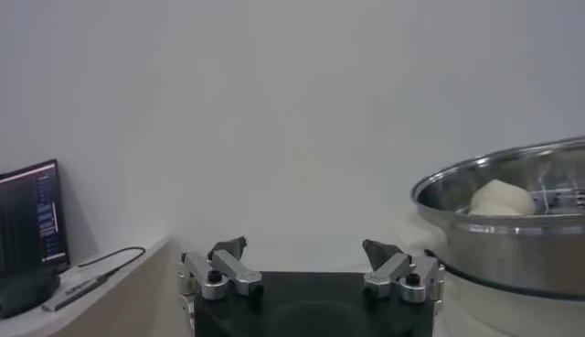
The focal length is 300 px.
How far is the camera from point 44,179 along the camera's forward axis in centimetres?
71.6

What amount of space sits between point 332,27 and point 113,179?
0.619m

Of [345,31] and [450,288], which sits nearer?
[450,288]

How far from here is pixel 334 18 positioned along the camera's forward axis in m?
0.645

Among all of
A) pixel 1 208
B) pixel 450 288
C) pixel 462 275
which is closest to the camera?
pixel 462 275

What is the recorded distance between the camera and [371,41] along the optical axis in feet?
2.111

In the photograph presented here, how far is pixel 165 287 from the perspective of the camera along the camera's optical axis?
0.742m

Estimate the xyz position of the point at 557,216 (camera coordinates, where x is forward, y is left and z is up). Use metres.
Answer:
(0.235, -0.208, -0.037)

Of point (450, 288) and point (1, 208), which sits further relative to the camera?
point (1, 208)

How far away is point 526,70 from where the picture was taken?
0.622m

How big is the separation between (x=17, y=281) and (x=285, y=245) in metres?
0.490

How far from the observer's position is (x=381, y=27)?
25.13 inches

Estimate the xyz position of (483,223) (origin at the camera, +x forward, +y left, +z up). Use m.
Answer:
(0.277, -0.176, -0.050)

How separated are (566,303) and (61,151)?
3.078 feet

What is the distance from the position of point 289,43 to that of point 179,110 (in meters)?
0.292

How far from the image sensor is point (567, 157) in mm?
420

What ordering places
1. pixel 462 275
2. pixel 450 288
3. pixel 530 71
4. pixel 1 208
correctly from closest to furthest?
1. pixel 462 275
2. pixel 450 288
3. pixel 530 71
4. pixel 1 208

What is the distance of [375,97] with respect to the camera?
2.150 feet

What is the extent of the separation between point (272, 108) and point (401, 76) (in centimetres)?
28.8

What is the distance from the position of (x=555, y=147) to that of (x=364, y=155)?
0.327m

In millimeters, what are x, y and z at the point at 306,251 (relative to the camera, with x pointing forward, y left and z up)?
(704, -30, -191)

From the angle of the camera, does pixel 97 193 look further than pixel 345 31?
Yes

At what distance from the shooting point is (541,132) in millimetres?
634
